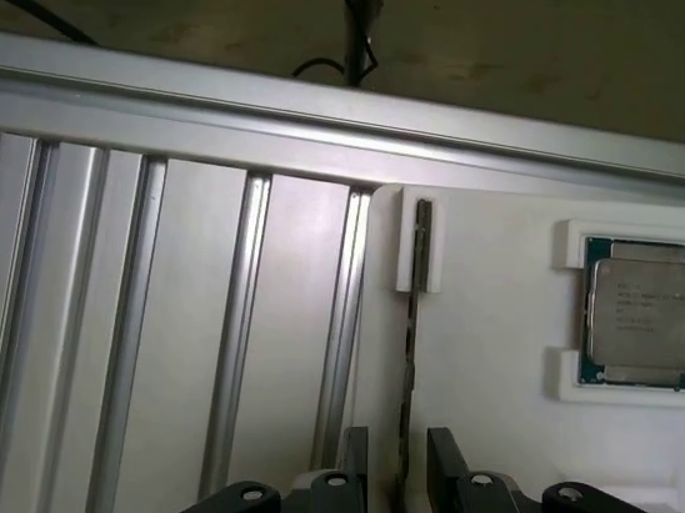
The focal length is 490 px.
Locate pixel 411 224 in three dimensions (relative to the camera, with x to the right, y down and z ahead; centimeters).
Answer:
(2.3, -1.1, 16.0)

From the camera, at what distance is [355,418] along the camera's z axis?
0.178 m

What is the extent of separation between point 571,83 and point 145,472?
1.180 m

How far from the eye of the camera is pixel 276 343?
0.615 feet

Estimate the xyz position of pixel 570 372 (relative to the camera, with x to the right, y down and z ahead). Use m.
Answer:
(0.082, 0.042, 0.172)

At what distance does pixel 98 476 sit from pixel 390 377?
11.5 centimetres

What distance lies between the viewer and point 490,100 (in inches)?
42.44

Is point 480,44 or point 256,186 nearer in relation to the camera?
point 256,186

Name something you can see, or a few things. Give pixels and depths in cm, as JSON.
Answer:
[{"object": "bench", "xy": [189, 328], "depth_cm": 18.7}, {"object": "small white plastic bracket", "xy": [404, 254], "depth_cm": 16.0}, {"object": "ram", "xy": [405, 366], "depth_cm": 17.4}, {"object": "square processor", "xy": [646, 322], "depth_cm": 16.8}]

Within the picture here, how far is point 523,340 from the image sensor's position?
179 millimetres

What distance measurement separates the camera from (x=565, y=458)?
177 millimetres

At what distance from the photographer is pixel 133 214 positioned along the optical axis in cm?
18.9

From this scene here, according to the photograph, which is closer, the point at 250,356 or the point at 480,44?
the point at 250,356

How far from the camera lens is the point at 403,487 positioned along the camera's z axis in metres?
0.169

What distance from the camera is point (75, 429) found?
184 millimetres

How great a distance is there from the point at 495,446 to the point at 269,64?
1037mm

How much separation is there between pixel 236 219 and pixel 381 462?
0.105 meters
